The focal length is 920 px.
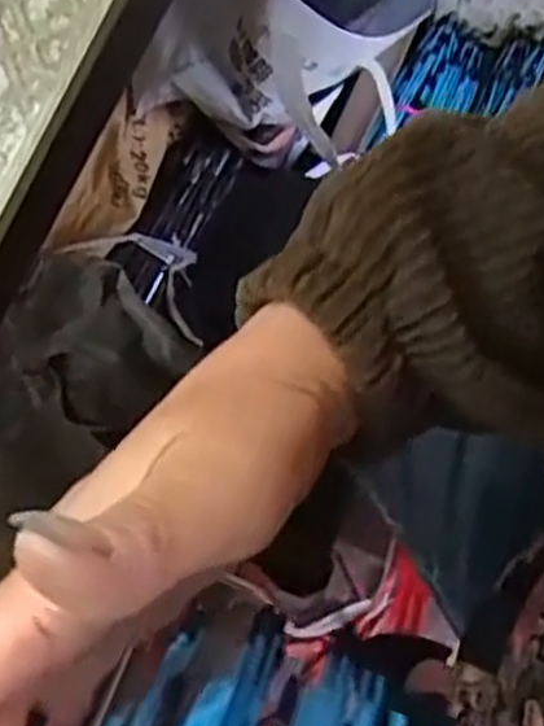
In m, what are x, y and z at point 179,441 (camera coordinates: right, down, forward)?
(-0.021, 0.017, 0.206)

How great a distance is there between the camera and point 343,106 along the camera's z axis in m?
0.908

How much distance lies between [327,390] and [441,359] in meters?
0.032

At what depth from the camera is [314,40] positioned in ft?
2.661

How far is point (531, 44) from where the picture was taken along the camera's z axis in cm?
109.9

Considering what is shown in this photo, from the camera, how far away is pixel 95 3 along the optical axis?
12.98 inches

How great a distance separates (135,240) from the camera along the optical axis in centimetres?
108.2

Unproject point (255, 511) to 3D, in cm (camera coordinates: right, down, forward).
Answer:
(-0.4, 3.2, 20.5)

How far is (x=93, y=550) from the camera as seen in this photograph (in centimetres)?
16.7

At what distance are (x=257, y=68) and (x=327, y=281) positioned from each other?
0.640m

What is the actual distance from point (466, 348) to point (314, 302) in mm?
42

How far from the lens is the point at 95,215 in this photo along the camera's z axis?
3.764 ft

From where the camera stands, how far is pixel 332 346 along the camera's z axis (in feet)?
0.798

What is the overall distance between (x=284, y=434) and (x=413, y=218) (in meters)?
0.066

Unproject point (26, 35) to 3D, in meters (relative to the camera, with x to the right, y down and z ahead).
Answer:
(-0.090, -0.120, 0.331)

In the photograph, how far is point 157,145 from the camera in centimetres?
112.0

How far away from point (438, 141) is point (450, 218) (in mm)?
21
